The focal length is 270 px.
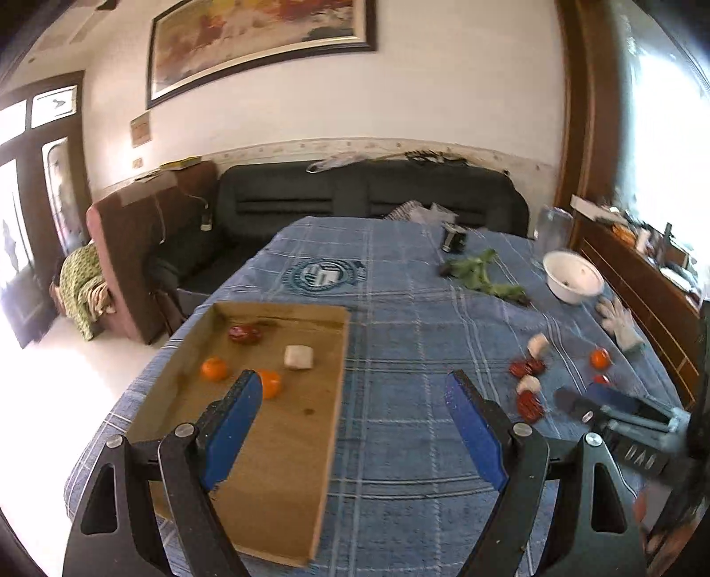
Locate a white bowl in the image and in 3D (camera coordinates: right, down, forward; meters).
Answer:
(573, 277), at (0.484, -0.047, 0.458)

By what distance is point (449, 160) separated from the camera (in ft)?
4.37

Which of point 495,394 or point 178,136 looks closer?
point 495,394

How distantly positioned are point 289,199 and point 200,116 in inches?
42.70

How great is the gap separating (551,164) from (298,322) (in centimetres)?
178.2

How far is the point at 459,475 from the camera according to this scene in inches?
8.00

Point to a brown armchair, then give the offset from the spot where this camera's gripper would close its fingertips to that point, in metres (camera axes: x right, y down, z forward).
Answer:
(133, 248), offset (-1.159, -0.298, 0.944)

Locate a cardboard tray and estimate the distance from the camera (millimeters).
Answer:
[283, 434], 240 millimeters

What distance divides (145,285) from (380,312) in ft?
4.78

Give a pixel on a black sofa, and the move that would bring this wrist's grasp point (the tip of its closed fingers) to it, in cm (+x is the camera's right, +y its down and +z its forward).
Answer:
[364, 195], offset (5.4, -56.8, 121.4)

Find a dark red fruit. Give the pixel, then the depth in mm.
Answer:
[243,333], 334 mm

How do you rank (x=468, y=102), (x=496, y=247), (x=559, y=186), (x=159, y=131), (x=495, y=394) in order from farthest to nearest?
1. (x=159, y=131)
2. (x=468, y=102)
3. (x=559, y=186)
4. (x=496, y=247)
5. (x=495, y=394)

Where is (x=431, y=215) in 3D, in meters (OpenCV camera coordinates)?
(0.306, -0.327, 1.005)

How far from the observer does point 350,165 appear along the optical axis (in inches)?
52.98

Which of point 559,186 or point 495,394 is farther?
point 559,186

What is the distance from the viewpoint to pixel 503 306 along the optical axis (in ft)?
1.31

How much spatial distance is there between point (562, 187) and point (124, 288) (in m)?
2.41

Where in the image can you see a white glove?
[621,322]

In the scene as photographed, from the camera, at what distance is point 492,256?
560 millimetres

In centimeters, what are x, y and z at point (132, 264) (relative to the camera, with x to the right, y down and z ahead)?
(-117.7, -18.1, 109.4)

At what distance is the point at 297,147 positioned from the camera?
1.50m

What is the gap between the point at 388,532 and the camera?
0.532 feet

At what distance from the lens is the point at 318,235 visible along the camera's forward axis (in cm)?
66.0
